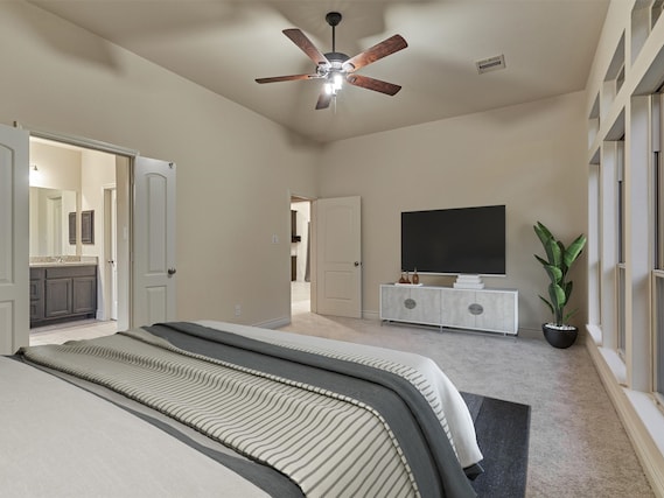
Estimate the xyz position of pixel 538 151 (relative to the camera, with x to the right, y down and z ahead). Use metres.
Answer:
(2.44, -1.16, 4.46)

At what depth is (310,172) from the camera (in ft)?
19.1

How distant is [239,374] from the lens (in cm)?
123

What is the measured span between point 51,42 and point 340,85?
2.21 meters

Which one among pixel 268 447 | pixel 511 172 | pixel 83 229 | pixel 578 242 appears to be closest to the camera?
pixel 268 447

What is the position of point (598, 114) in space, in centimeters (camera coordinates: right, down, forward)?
(252, -128, 360)

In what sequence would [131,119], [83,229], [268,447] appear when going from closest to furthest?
1. [268,447]
2. [131,119]
3. [83,229]

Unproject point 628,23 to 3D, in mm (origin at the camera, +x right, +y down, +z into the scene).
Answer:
(1738, -1325, 2237)

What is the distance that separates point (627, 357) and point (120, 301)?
16.7 feet

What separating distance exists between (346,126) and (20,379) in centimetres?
474

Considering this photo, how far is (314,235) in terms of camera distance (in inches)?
236

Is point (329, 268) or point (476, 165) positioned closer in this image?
point (476, 165)

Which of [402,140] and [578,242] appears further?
[402,140]

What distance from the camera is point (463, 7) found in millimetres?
2721

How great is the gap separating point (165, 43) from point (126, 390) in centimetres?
307

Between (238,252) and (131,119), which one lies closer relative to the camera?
(131,119)

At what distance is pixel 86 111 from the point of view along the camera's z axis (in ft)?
9.54

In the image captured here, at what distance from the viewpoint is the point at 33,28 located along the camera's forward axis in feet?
8.51

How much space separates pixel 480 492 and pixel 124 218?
16.1ft

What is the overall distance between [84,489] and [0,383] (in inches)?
32.3

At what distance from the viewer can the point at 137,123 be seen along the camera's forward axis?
3.29 m

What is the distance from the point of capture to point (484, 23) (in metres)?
2.92

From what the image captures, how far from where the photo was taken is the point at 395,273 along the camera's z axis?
17.8ft
